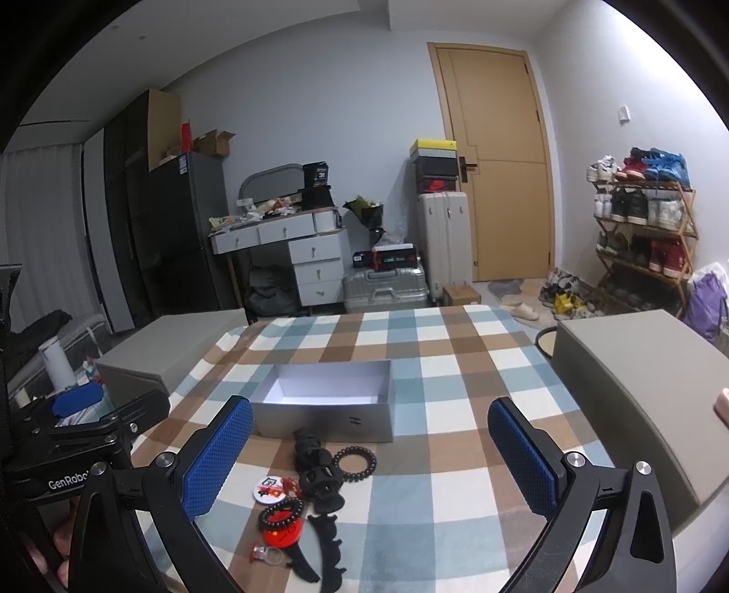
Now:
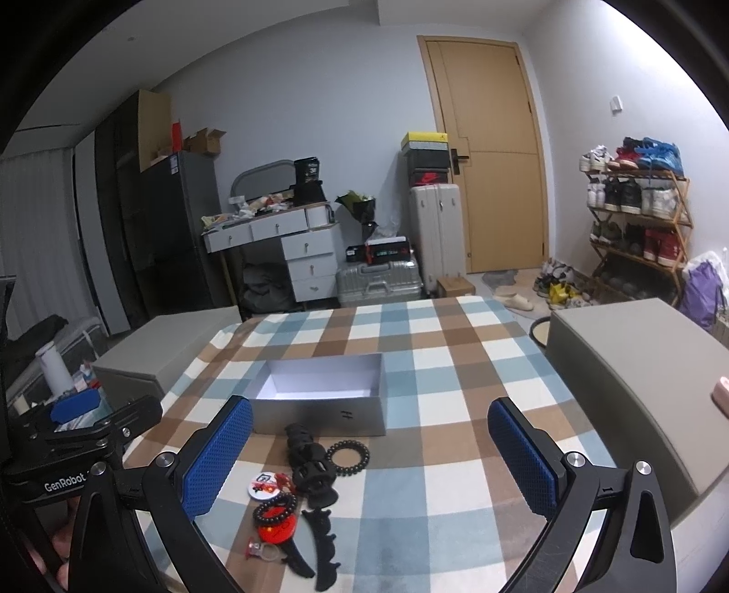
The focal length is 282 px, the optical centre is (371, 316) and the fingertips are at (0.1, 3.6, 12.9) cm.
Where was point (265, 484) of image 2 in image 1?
[271, 488]
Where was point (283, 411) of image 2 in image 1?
[290, 416]
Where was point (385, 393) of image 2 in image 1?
[392, 400]
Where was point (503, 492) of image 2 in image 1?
[508, 500]
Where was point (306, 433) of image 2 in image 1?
[314, 437]
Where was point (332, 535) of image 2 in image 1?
[338, 540]
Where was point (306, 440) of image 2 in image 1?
[313, 445]
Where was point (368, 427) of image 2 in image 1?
[375, 434]
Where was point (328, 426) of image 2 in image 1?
[336, 432]
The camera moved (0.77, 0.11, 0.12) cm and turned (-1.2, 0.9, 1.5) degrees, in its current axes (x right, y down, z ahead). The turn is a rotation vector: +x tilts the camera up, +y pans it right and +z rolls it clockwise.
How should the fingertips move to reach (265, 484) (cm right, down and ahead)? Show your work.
Match in image 1: (271, 488)
Lens distortion: too large to triangulate
Depth ≈ 26.0 cm
Right of the camera ≈ -12.0 cm
Down from the camera ≈ 18.9 cm
Offset = (right, down, depth) − fingertips = (-12.0, 18.9, 26.0) − (0.1, 3.6, 12.9) = (-12.1, 15.3, 13.1) cm
Would the fingertips close on that exact spot? no
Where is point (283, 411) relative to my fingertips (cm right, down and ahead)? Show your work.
Match in image 1: (290, 416)
Lens distortion: small
Without the rotation = (290, 416) rotated by (1.2, -0.9, -1.5) degrees = (288, 412)
Parallax in x = 288 − 283 = 5 px, too small to triangulate
Depth ≈ 32.2 cm
Right of the camera ≈ -11.0 cm
Down from the camera ≈ 11.7 cm
Offset = (right, down, depth) − fingertips = (-11.0, 11.7, 32.2) − (0.1, 3.6, 12.9) = (-11.1, 8.1, 19.3) cm
Would the fingertips close on that exact spot? no
